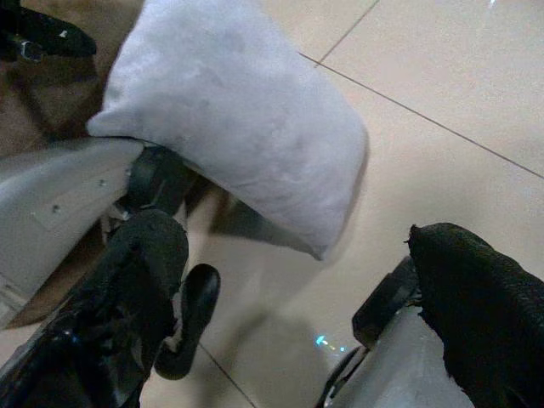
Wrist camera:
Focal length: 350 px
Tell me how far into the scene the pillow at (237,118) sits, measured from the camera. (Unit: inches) 14.7 inches.
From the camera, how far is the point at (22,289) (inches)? 10.1 inches.
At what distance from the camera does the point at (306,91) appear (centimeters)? 44.5 centimeters.
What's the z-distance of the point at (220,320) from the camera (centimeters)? 62.2 centimeters.
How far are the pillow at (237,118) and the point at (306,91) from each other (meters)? 0.120 meters.
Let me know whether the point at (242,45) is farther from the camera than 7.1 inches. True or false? True.
